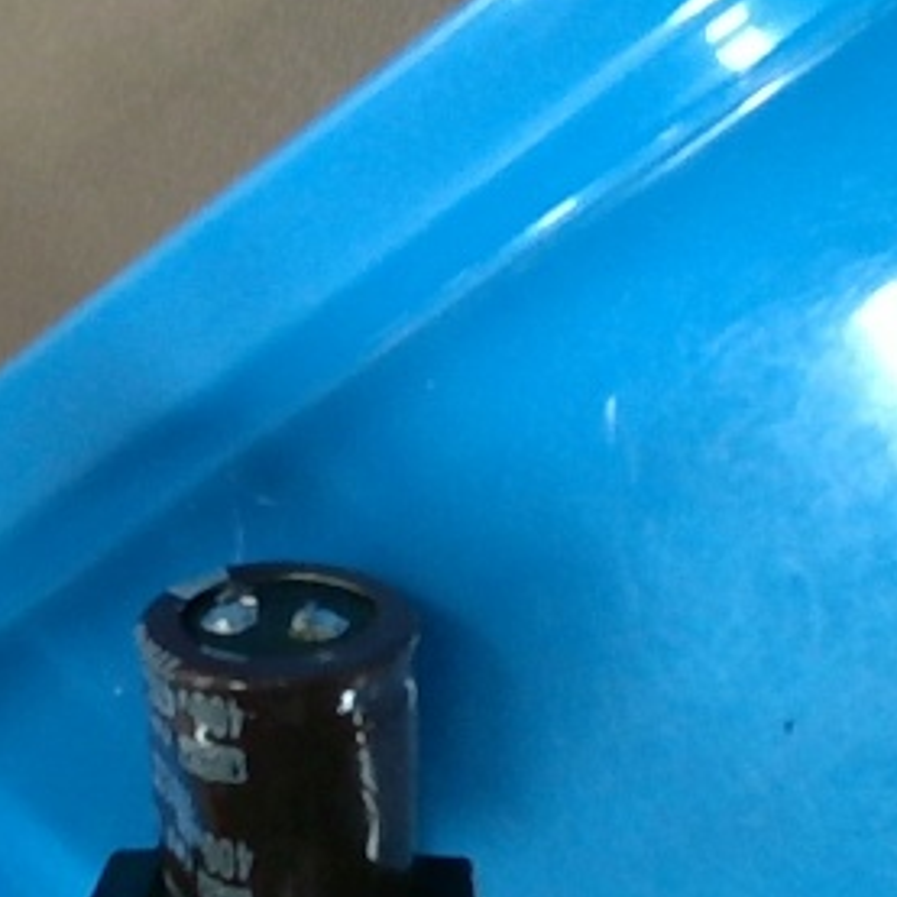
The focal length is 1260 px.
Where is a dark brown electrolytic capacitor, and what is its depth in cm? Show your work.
Location: (280, 662)
Edges: (166, 853), (412, 853)
Size in the image = 412 - 166 = 246 px
True size: about 2.7 cm
Depth = focal length * true size / size in the image = 1260 * 2.7 / 246 = 13.8 cm
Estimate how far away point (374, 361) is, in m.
0.15
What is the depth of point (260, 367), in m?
0.12
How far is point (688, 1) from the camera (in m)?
0.10
